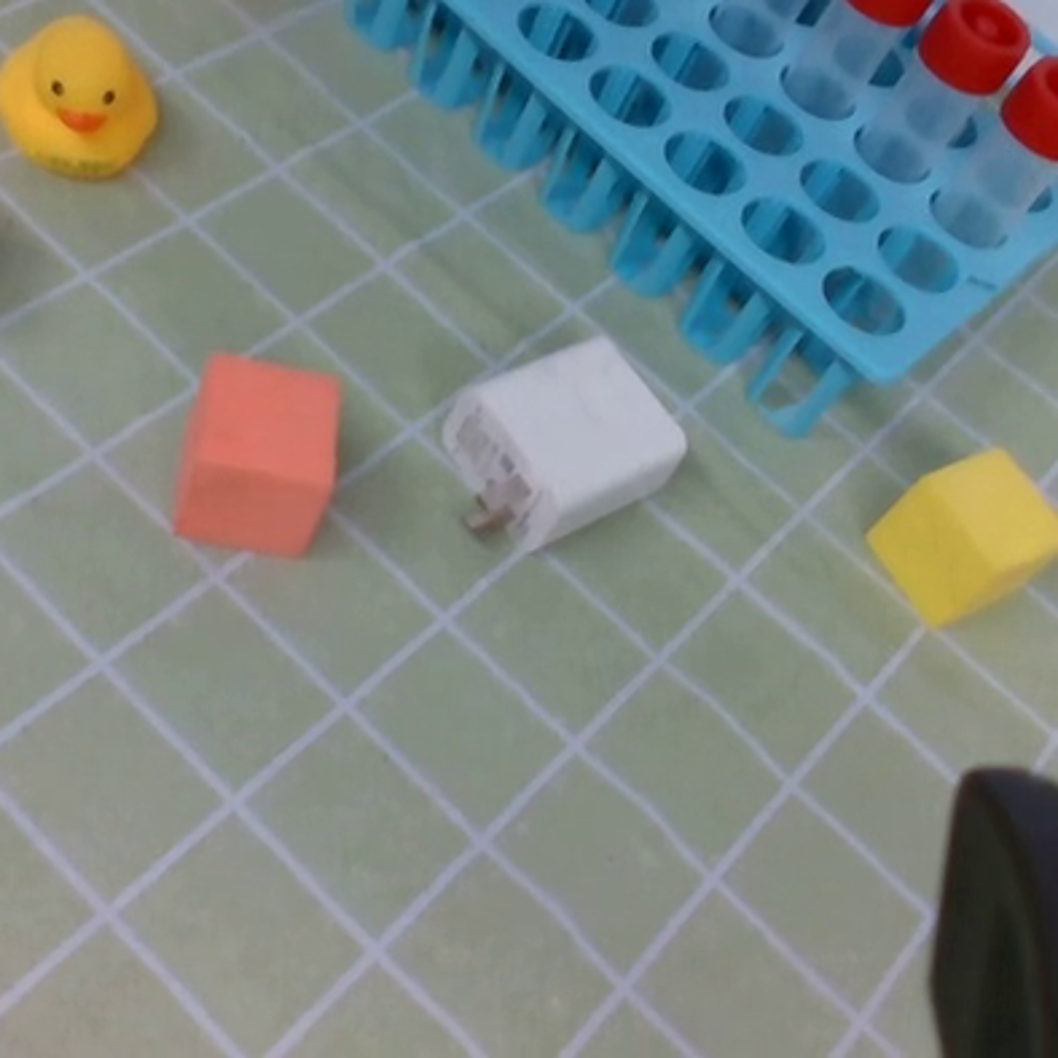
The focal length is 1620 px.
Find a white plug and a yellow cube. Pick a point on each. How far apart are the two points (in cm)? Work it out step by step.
White plug: pixel (559, 441), depth ≈ 46.6 cm
Yellow cube: pixel (965, 541), depth ≈ 48.9 cm
Offset in the image plane ≈ 12.7 cm
Depth offset = 48.9 - 46.6 = 2.3 cm
Distance = sqrt(offset in the image plane^2 + depth offset^2) = sqrt(12.7^2 + 2.3^2) = 12.9 cm
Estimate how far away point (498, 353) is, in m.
0.522
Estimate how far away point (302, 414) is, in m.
0.434
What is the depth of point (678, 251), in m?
0.547
